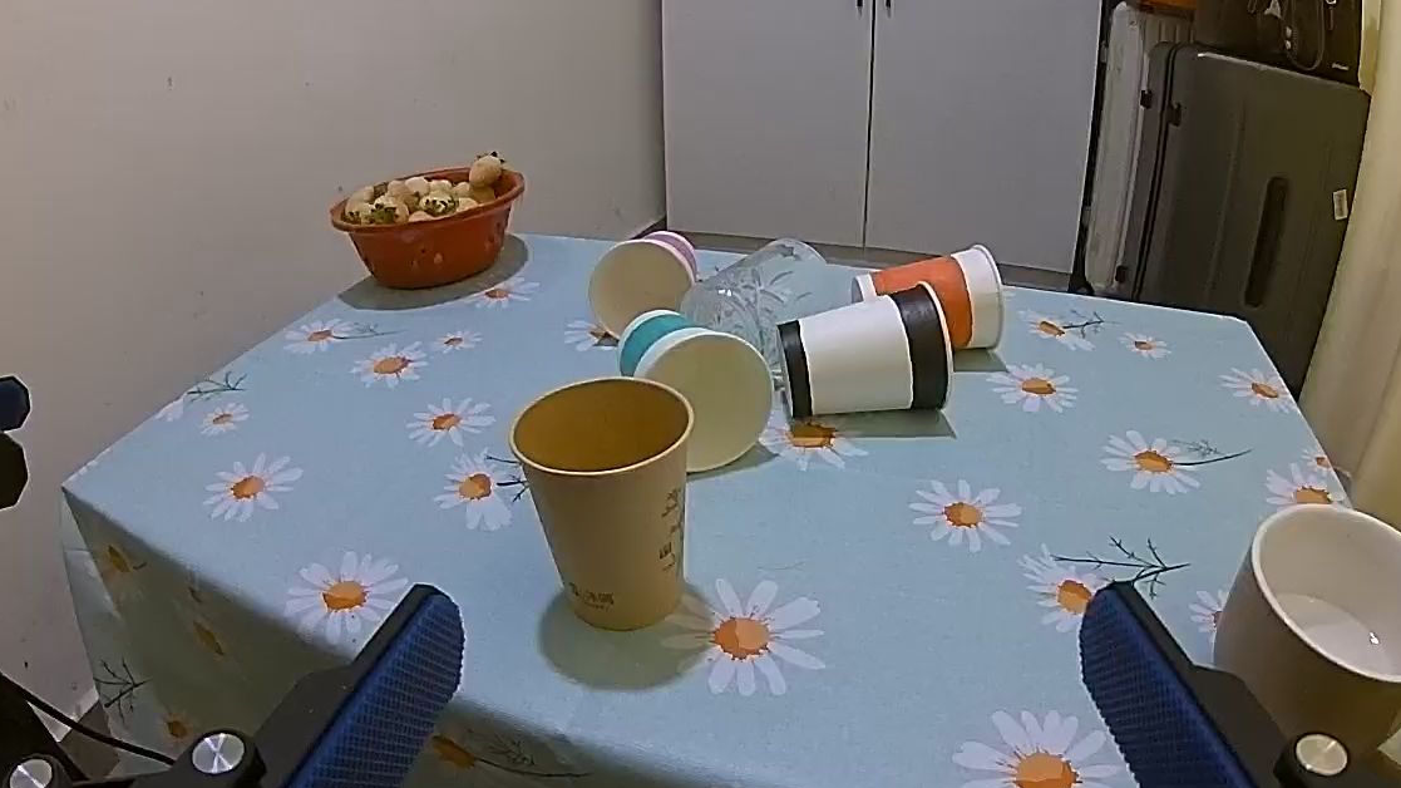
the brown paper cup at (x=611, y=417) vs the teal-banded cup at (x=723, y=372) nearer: the brown paper cup
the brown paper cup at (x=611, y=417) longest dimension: 10.1 cm
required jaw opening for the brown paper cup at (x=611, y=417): 5.6 cm
